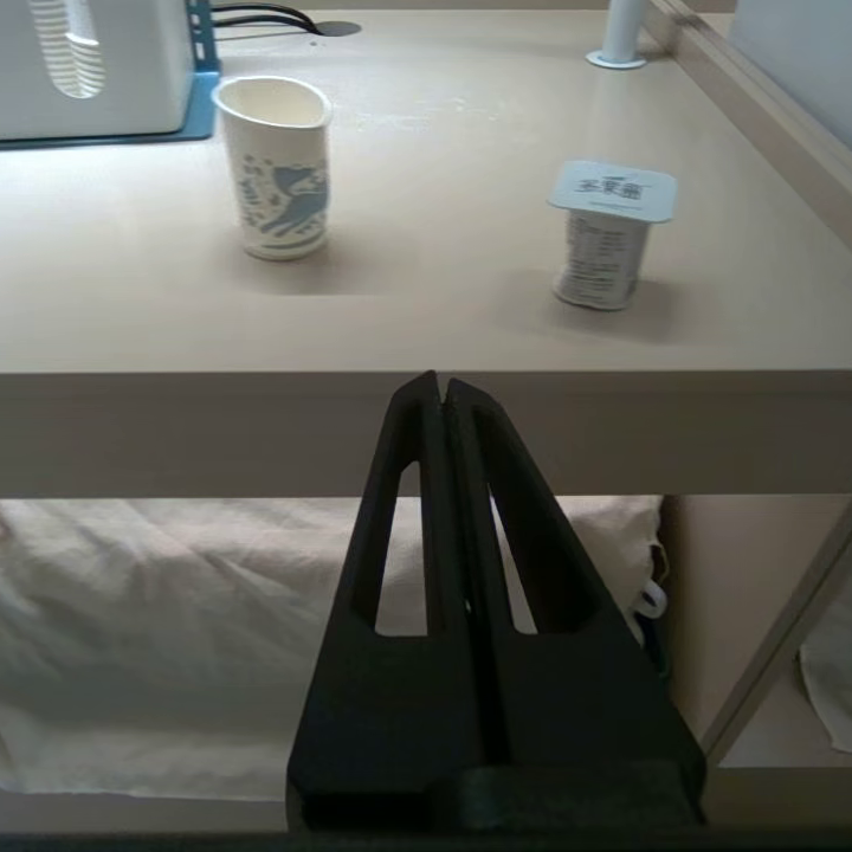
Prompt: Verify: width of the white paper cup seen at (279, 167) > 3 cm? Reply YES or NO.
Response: YES

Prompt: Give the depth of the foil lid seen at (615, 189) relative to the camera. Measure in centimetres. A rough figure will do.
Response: approx. 40 cm

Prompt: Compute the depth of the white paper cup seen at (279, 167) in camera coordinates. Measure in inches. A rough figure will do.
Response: approx. 17 in

